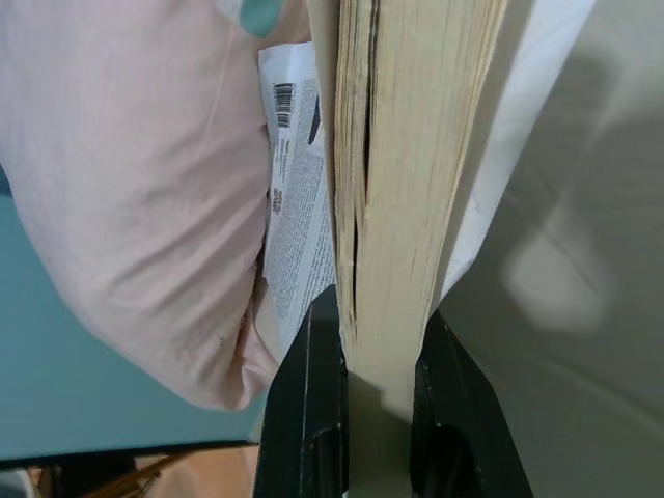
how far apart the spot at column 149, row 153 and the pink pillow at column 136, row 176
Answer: 16 mm.
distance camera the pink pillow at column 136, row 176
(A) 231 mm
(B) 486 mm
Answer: (A)
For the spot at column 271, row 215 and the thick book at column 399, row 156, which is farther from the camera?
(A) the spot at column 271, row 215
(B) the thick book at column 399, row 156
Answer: (A)
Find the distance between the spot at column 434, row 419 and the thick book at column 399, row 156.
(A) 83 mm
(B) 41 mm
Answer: (B)
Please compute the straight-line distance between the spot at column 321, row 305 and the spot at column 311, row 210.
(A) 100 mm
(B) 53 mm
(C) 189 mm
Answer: (A)
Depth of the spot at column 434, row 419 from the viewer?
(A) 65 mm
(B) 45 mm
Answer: (A)
